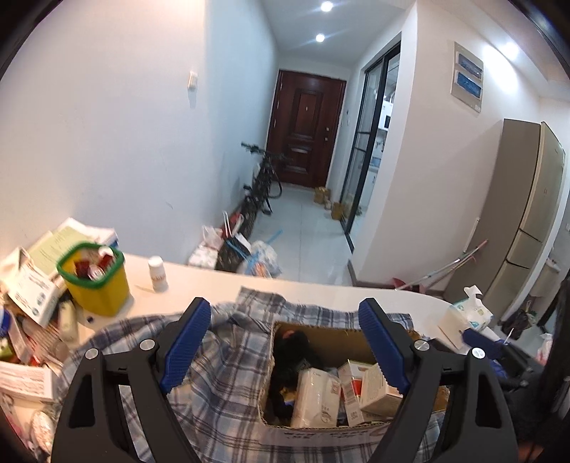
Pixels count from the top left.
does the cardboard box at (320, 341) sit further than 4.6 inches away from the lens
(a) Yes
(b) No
a
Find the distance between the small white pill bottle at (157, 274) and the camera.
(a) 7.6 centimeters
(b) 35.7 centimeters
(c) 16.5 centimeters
b
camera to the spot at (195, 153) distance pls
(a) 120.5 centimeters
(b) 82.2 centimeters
a
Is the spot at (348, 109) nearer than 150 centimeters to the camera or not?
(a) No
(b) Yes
a
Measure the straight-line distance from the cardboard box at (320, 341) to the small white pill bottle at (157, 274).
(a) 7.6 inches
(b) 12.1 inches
b
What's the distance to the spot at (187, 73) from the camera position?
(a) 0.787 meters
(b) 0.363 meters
a
